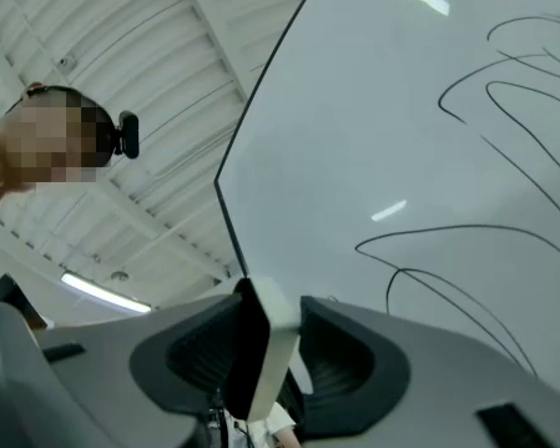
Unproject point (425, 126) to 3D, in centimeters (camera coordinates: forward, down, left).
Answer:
(12.5, -8.0, -12.7)

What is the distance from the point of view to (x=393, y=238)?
5.85 inches

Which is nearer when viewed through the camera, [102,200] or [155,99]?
[155,99]

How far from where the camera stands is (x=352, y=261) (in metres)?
0.178

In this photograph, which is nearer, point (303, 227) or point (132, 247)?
point (303, 227)

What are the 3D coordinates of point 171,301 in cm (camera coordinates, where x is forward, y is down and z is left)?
(289.6, 138.4, 185.4)

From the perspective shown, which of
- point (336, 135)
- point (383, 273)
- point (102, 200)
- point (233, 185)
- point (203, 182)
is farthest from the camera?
point (203, 182)

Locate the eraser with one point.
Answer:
(263, 376)

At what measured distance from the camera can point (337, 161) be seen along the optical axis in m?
0.200

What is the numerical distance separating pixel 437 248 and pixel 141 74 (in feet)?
5.884

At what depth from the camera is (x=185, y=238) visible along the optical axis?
2207 mm

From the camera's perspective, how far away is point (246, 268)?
33.2 cm

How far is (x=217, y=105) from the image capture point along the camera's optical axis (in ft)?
4.423

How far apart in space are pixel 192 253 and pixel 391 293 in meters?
2.463

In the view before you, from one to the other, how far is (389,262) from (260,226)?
0.208 meters

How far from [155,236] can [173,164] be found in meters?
0.798

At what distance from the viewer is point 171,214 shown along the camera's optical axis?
1.878 m

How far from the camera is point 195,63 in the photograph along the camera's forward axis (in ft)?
3.414
